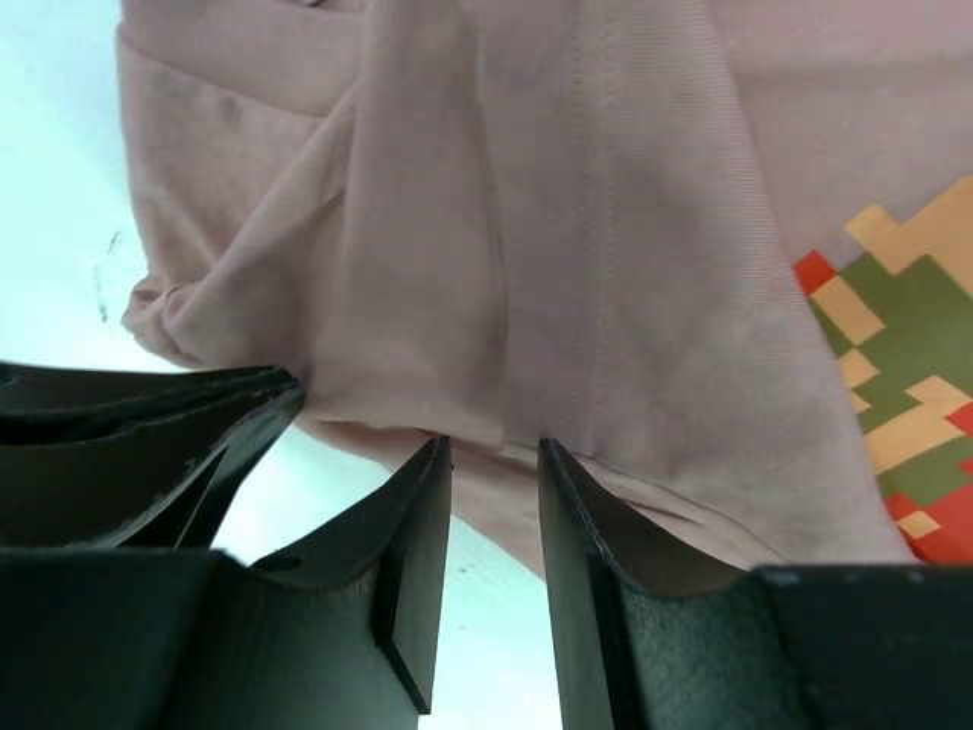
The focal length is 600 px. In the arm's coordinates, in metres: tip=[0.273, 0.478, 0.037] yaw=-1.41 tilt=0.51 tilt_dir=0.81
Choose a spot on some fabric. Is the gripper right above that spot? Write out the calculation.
Fabric: at (508, 224)
Where the gripper would land: (511, 416)
Gap right in the picture ≈ 0.001 m
Gap up in the picture ≈ 0.054 m
Picture right, in the arm's axes = (cos(yaw), sin(yaw)) = (cos(-1.41), sin(-1.41)) = (0.160, -0.987)
Picture up, in the arm's axes = (-sin(yaw), cos(yaw)) = (0.987, 0.160)
Move = gap right × picture right + gap up × picture up = 0.001 × (0.160, -0.987) + 0.054 × (0.987, 0.160) = (0.053, 0.008) m
New position = tip + move = (0.273, 0.478) + (0.053, 0.008) = (0.326, 0.486) m
Distance to move = √(0.053² + 0.008²) = 0.054 m
Lined up (within 0.02 m)? 0.054 ≥ 0.02, so no
